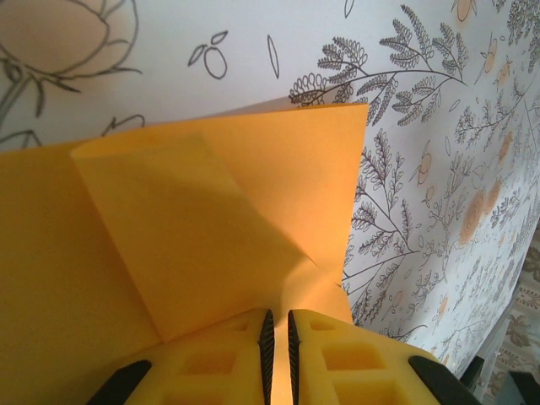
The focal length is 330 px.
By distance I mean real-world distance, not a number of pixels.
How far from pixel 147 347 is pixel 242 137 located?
50 mm

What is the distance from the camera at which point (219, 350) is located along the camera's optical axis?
0.225 ft

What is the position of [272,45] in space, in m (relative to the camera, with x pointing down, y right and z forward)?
(-0.033, 0.000, 0.068)

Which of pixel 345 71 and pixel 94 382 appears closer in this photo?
pixel 94 382

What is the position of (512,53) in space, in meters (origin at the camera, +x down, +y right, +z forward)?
(-0.082, 0.131, 0.177)

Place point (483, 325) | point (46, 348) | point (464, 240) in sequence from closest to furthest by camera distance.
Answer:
1. point (46, 348)
2. point (464, 240)
3. point (483, 325)

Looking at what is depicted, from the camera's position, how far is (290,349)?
0.089m

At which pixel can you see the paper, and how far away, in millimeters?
[211, 211], 73 millimeters

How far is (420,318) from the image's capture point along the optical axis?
20.4 centimetres

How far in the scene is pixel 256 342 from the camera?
0.228ft

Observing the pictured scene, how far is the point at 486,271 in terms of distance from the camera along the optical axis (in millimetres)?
312

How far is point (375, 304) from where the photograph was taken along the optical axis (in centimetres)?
14.7

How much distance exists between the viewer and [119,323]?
0.064 meters

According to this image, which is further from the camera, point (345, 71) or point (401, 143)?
point (401, 143)

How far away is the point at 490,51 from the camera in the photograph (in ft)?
0.504

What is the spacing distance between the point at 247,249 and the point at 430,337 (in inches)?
8.35

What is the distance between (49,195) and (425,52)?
0.389 ft

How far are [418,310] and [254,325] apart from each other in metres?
0.151
